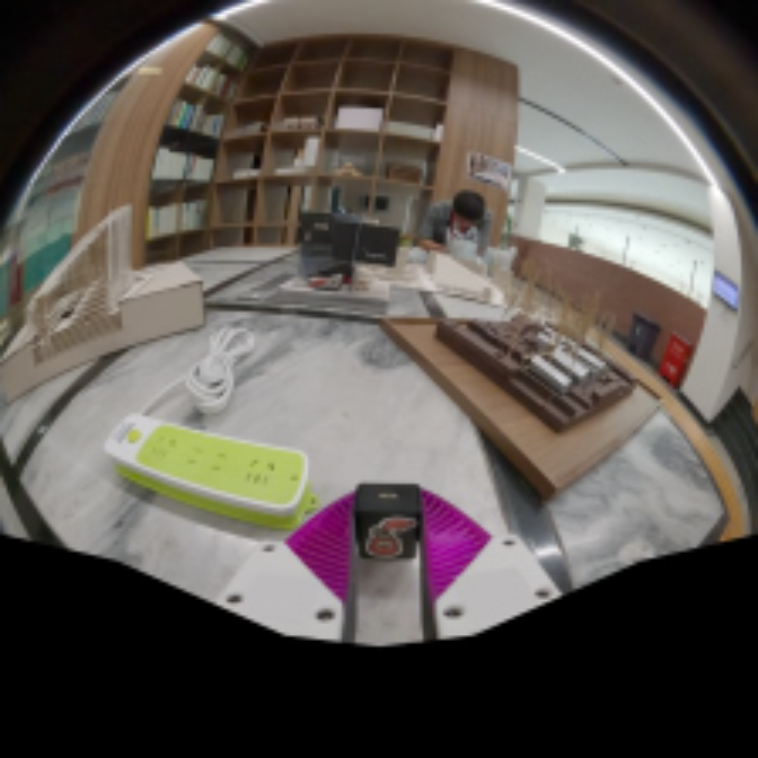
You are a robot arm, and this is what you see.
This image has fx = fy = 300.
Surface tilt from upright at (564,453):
90°
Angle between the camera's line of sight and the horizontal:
30°
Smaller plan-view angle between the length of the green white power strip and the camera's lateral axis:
0°
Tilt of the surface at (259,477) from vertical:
89°
